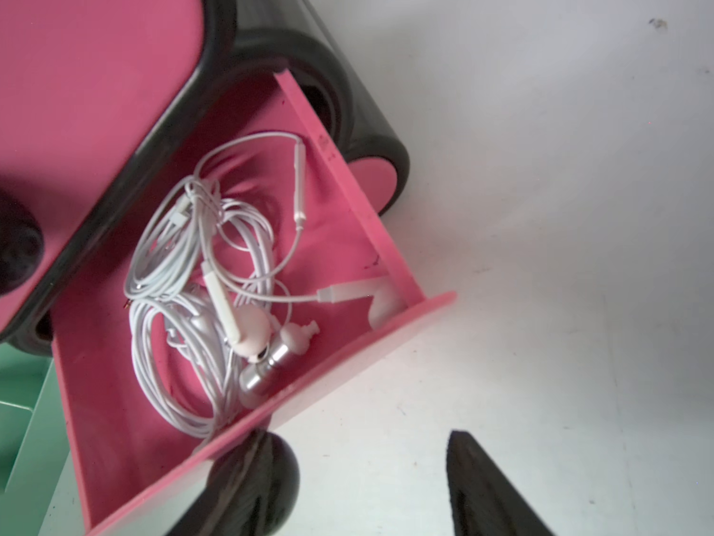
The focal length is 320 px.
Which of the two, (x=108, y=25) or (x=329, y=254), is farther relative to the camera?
(x=329, y=254)

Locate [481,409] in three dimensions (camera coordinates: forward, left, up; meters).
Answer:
(0.155, -0.060, -0.063)

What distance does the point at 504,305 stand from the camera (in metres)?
0.157

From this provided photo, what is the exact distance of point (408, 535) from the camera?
0.162m

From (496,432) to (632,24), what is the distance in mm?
187

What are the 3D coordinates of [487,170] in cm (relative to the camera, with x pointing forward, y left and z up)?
(17.0, -6.9, 4.8)

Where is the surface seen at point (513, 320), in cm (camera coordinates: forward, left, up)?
(15.4, -7.4, -2.3)

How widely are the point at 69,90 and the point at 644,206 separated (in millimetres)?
202

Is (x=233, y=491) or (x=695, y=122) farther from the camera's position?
(x=695, y=122)

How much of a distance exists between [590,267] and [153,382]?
203 millimetres

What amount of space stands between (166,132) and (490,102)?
0.160m

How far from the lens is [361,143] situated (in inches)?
5.51

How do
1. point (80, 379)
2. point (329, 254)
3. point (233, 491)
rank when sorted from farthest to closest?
point (80, 379), point (329, 254), point (233, 491)

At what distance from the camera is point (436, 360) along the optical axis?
6.61 inches

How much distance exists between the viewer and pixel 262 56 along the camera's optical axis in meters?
0.095

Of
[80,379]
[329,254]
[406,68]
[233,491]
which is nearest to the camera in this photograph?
[233,491]

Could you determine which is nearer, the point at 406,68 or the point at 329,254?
the point at 329,254

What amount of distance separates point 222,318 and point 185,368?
5.3cm

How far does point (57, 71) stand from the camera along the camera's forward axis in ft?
0.243

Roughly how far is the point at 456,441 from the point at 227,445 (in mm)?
66

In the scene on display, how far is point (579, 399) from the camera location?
0.137 metres

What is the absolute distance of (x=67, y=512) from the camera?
32.7cm

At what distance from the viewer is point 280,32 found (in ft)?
0.309
